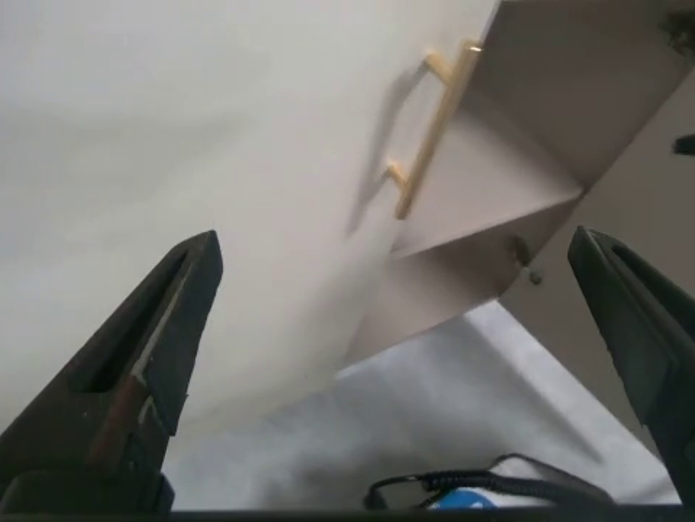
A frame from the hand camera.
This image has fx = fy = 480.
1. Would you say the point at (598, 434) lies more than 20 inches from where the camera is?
yes
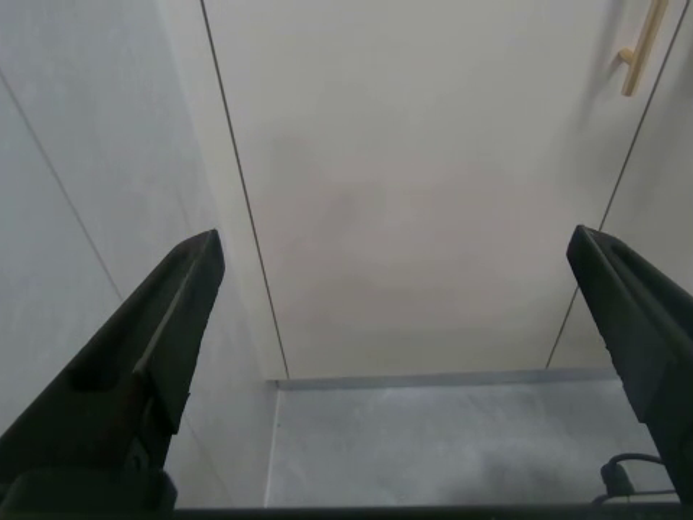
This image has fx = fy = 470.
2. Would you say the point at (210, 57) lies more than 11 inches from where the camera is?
yes
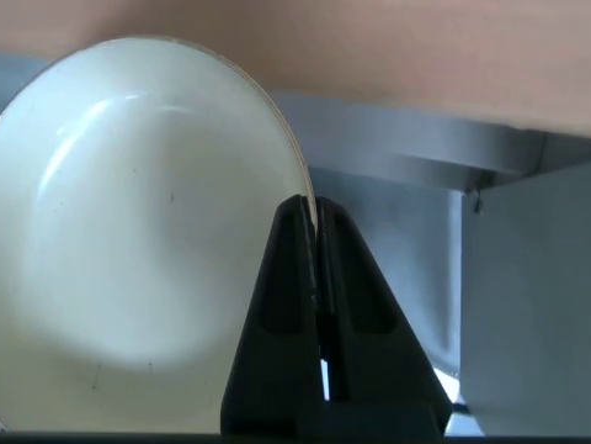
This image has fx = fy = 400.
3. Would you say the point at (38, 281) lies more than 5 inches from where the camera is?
yes
